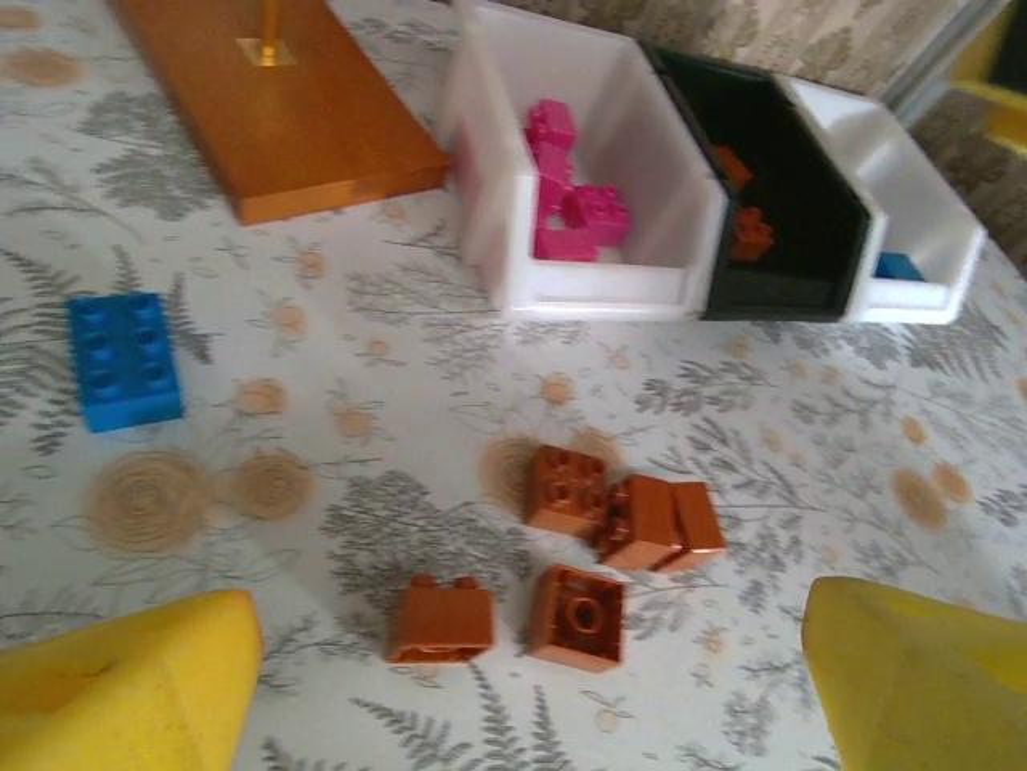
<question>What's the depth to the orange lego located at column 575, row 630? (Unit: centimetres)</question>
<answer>Looks like 23.3 centimetres.</answer>
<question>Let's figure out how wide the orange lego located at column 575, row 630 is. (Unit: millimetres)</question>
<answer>About 35 millimetres, judging by the image.</answer>
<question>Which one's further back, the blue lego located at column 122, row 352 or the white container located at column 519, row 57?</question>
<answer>The white container sits farther back.</answer>
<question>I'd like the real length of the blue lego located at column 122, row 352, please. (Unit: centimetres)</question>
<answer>That's around 5.1 centimetres.</answer>
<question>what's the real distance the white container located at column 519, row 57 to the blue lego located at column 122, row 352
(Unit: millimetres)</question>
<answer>Estimated: 275 millimetres.</answer>
